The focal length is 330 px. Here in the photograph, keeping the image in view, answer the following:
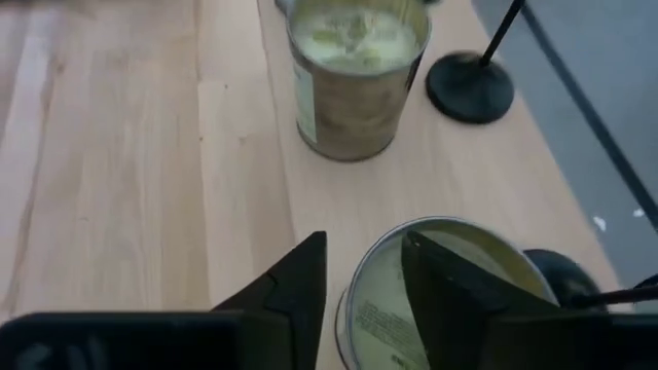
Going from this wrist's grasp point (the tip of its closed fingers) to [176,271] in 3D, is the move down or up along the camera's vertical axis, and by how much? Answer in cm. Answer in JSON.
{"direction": "down", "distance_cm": 7.1}

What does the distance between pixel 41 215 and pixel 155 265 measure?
15.0cm

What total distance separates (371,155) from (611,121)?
1767 mm

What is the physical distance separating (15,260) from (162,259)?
0.155 meters

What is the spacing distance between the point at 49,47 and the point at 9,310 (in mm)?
364

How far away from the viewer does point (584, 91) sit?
5.082 ft

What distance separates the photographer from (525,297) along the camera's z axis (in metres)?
0.064

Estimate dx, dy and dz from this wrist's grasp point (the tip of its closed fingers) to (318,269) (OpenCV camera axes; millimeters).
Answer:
(-14, 2, -28)

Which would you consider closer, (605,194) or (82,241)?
(82,241)

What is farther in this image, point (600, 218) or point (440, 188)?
point (600, 218)

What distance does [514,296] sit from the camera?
2.49 inches

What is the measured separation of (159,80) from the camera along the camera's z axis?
1.481 feet

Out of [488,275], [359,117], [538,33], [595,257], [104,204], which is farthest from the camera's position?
[538,33]

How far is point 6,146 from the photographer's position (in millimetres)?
404

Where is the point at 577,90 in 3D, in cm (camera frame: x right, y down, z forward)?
(116.2, -45.4, 155.1)

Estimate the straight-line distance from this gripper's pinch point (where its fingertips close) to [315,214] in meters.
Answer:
0.116

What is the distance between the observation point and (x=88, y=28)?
1.608 feet

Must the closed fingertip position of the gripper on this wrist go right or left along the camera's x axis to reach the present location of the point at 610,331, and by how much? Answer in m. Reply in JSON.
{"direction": "right", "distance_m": 0.020}

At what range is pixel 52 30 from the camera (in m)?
0.487

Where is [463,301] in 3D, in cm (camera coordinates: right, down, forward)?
(2.6, 2.3, 6.6)

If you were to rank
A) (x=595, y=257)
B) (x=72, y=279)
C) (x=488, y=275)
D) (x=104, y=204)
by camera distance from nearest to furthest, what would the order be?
(x=488, y=275), (x=595, y=257), (x=72, y=279), (x=104, y=204)

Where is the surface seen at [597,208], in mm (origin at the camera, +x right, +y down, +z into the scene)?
(1053, 82, 1297)

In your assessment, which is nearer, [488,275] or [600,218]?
[488,275]

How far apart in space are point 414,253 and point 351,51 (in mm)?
139

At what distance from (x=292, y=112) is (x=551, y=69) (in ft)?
5.953

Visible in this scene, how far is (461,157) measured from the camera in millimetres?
242

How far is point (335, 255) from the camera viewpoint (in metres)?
0.211
